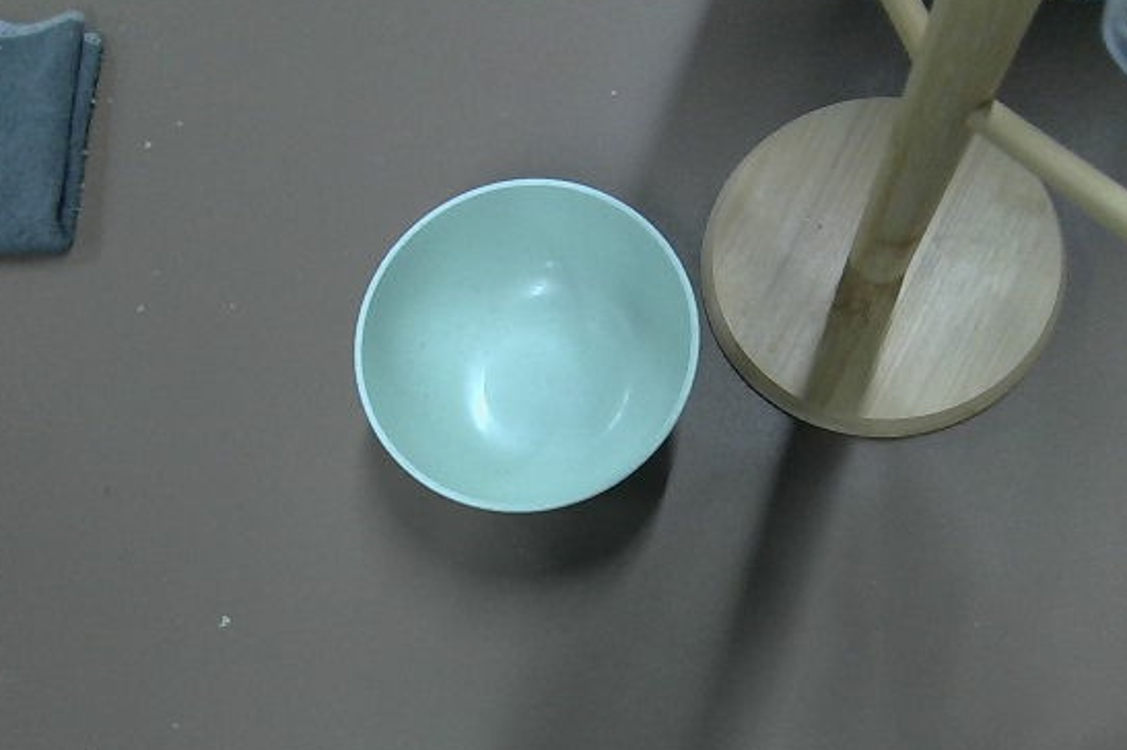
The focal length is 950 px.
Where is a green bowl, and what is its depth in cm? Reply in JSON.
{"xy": [526, 336], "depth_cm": 41.2}
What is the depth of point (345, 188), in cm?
44.9
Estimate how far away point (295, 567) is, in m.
0.42
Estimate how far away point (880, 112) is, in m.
0.41
